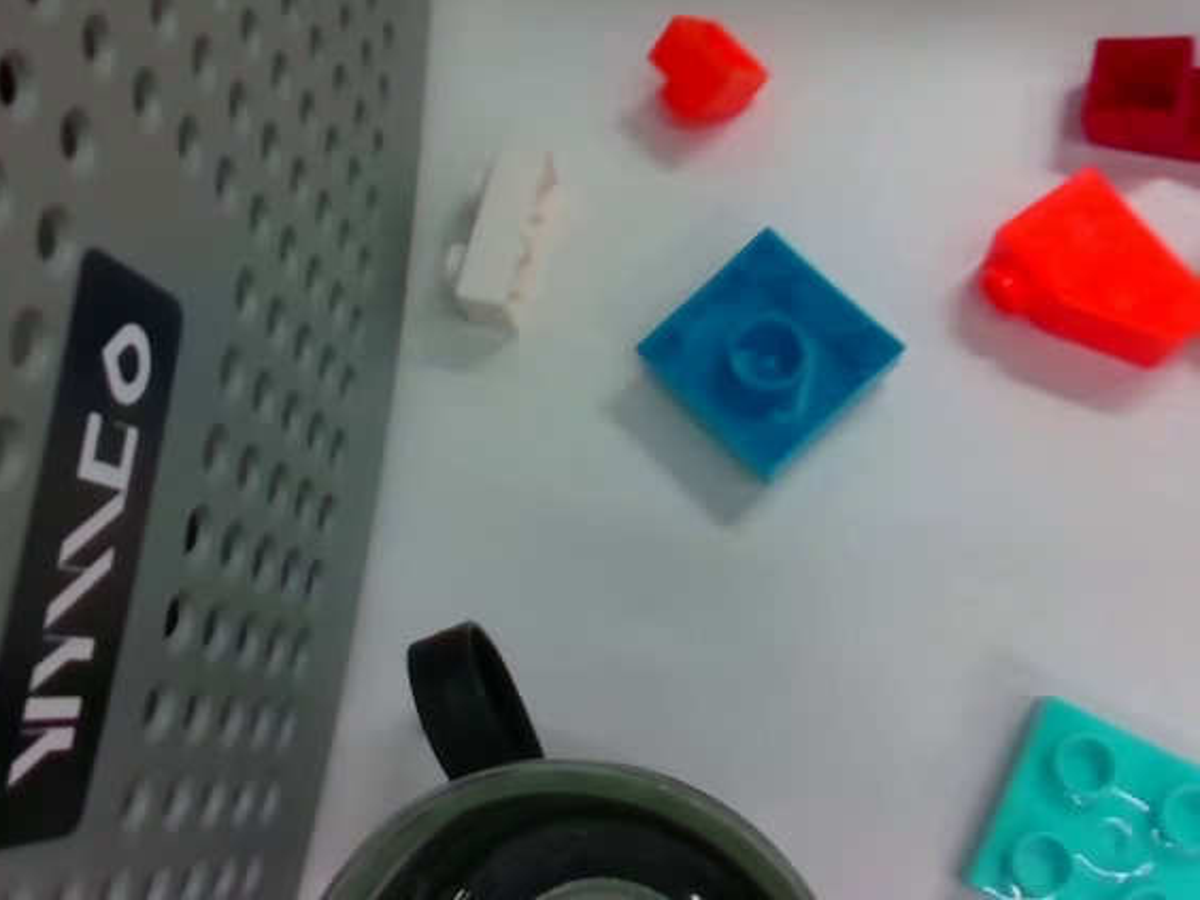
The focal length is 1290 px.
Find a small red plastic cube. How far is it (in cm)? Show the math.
Pixel: (715, 79)
Edge pixels: (662, 34), (740, 112)
Size in pixels = √((740 − 662)² + (112 − 34)²) = 110 px
True size ≈ 2.1 cm
Depth = focal length × true size ÷ size in pixels = 1290 × 2.1 ÷ 110 = 24.6 cm
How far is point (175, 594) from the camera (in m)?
0.152
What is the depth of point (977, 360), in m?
0.225
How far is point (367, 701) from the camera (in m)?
0.227
